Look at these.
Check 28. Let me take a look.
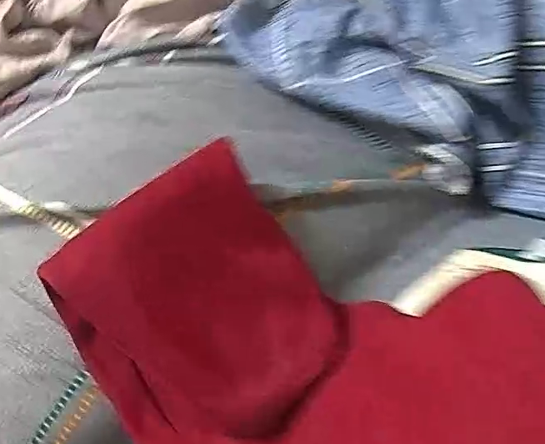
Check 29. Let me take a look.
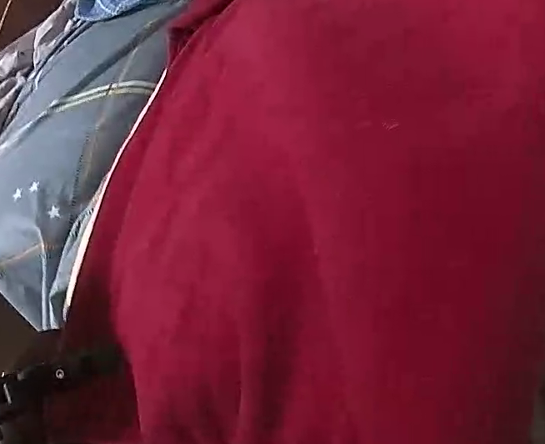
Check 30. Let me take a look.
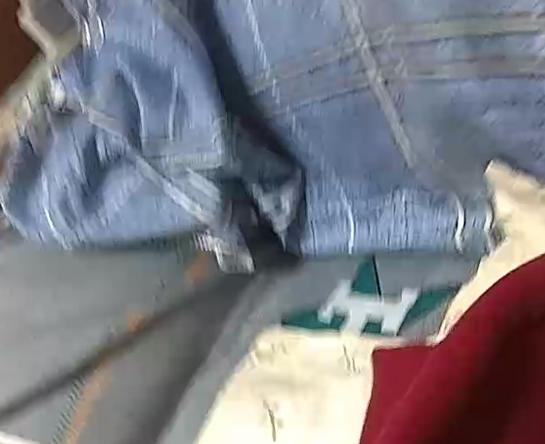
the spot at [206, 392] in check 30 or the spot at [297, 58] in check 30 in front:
The spot at [297, 58] in check 30
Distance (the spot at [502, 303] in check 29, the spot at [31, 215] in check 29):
0.55 meters
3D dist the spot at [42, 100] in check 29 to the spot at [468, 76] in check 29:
0.63 meters
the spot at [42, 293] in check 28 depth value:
0.22 meters
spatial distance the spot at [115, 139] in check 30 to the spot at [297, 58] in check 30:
0.14 meters
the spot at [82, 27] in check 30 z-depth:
0.37 meters
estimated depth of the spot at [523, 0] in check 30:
0.14 meters
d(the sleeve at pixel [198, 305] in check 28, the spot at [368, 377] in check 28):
0.07 meters
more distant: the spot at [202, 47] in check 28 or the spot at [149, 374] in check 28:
The spot at [202, 47] in check 28
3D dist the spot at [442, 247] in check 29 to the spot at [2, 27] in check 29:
0.88 meters
